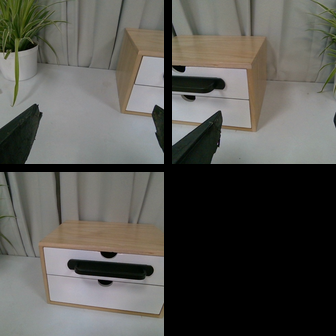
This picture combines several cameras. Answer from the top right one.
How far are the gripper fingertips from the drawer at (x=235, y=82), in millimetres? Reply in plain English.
The gap from the gripper tips to the drawer at (x=235, y=82) is around 214 mm.

